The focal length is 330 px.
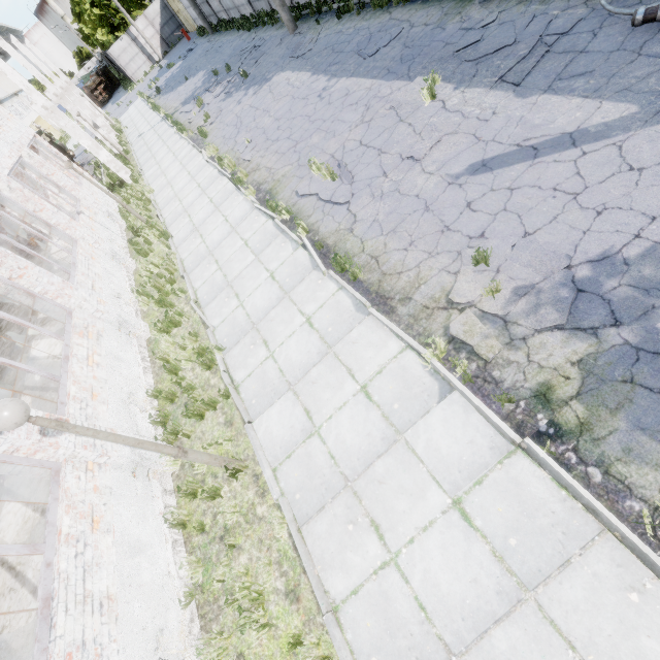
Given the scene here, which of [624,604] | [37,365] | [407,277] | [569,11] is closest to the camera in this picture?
[624,604]

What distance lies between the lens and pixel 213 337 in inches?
307

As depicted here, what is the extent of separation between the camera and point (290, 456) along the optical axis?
5328 millimetres

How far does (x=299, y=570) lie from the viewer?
4.43m

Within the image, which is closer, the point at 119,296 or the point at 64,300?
the point at 64,300

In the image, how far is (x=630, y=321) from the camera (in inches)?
153

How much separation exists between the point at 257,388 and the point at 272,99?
12.9 metres

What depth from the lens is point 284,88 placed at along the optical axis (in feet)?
44.6

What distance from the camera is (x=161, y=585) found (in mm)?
4766

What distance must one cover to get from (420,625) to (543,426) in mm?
2573

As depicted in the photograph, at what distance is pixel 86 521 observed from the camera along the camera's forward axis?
15.1 ft

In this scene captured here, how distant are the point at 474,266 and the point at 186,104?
947 inches

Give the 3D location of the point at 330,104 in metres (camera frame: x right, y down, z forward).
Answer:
(0.02, -7.29, 10.67)

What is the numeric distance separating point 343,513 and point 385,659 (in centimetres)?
147

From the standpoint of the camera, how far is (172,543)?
539 centimetres

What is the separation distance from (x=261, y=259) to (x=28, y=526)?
6956mm

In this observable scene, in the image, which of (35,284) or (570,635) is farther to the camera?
(35,284)

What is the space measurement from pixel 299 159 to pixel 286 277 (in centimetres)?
463

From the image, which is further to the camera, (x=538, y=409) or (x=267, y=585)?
(x=267, y=585)

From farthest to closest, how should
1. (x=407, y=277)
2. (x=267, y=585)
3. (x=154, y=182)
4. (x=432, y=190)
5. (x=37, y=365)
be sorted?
(x=154, y=182)
(x=37, y=365)
(x=432, y=190)
(x=407, y=277)
(x=267, y=585)

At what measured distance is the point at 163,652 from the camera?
4.18 metres

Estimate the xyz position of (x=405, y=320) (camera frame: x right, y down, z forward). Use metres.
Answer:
(1.25, -0.16, 5.44)

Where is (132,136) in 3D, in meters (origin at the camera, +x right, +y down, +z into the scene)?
(-15.29, -14.97, 25.55)
